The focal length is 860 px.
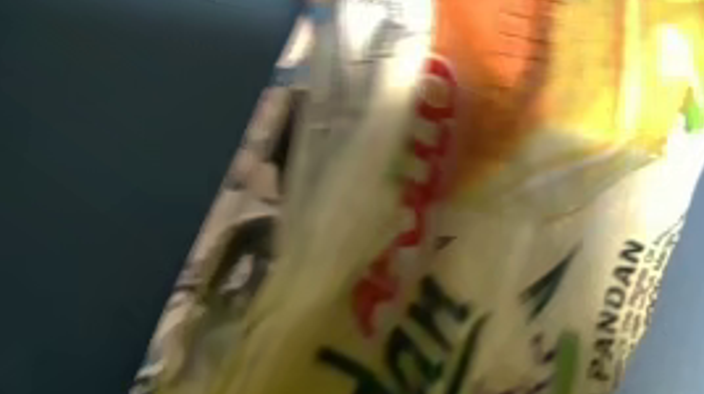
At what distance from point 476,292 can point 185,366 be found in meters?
0.03

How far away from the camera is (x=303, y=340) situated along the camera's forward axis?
9.0cm

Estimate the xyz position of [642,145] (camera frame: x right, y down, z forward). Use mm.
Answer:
(31, -5, 91)

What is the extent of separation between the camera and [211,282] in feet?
0.30

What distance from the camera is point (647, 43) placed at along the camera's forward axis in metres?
0.09

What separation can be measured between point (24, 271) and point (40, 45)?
29 millimetres

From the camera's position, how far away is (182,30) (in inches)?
4.38

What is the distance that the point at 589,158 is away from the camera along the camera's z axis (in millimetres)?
90

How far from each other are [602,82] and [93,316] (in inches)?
2.66

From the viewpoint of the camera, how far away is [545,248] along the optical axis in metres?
0.09

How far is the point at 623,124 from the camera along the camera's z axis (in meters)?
0.09

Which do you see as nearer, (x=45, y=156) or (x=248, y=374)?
(x=248, y=374)

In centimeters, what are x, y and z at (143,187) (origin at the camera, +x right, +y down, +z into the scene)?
(-2.7, -0.1, 10.9)

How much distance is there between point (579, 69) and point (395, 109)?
0.064 ft

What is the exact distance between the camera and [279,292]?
0.09 metres

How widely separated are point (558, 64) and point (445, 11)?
0.043 ft

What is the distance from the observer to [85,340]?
0.11 m

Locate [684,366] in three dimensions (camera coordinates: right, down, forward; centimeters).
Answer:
(4.3, 2.2, 11.0)
